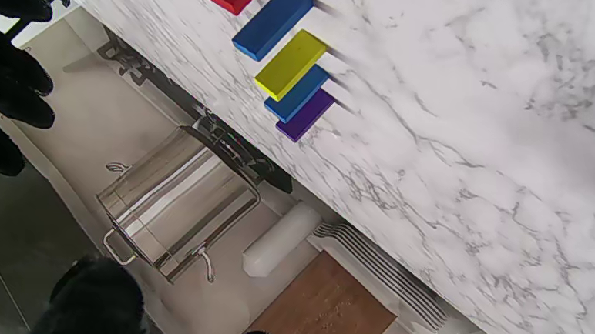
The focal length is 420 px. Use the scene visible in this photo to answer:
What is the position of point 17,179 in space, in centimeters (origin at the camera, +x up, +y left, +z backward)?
(-2.9, 63.5, -93.5)

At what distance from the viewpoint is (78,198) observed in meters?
0.877

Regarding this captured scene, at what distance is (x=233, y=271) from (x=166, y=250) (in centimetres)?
13.8

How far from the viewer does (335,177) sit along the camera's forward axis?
526mm

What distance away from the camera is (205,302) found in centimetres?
72.7

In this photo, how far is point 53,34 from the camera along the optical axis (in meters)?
1.009

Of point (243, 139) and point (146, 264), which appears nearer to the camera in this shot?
point (146, 264)

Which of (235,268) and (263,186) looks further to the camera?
(263,186)

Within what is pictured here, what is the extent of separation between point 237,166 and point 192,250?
0.616ft

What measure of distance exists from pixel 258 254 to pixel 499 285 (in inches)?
17.98

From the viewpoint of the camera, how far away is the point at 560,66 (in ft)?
0.479

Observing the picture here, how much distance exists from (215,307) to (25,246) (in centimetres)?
43.6

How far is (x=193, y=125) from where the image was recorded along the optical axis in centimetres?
91.0

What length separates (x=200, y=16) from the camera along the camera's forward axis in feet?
1.307

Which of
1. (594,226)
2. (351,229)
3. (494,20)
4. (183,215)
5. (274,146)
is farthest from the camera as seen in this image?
(183,215)

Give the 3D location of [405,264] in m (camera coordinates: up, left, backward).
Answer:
(-0.148, -0.163, -0.632)

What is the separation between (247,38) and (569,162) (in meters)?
0.164

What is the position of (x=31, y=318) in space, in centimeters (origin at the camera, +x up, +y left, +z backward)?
(-28.2, 49.4, -74.9)

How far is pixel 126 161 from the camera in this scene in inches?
35.67

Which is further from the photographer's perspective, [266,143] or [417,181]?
[266,143]

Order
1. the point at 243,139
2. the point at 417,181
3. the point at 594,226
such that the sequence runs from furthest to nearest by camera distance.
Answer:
the point at 243,139, the point at 417,181, the point at 594,226

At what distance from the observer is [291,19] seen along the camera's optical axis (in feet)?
0.750

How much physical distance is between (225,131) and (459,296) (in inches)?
22.40
